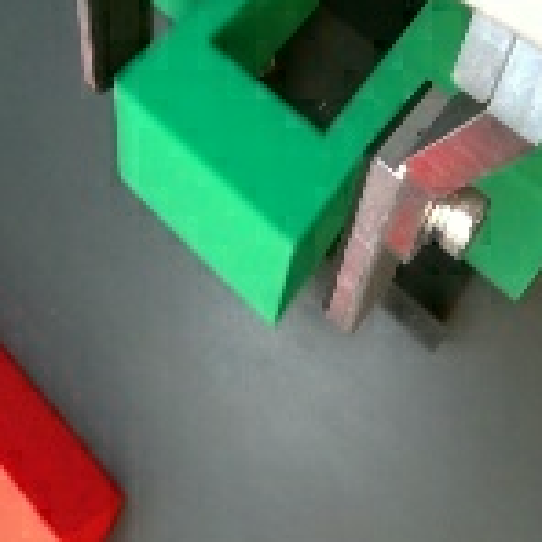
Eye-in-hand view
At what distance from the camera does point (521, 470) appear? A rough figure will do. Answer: 22 centimeters.
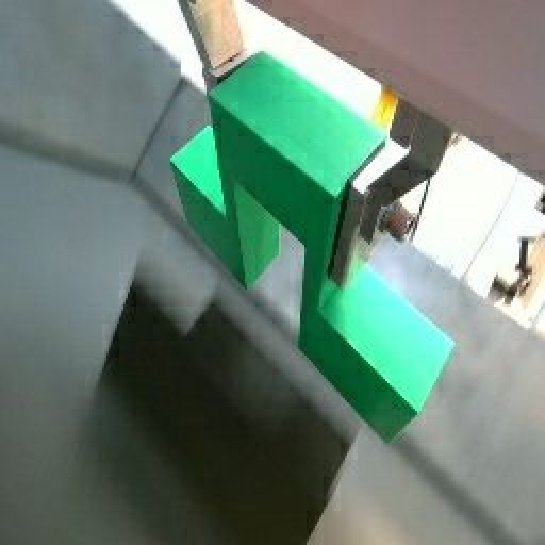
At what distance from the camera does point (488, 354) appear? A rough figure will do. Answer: 37 centimeters.
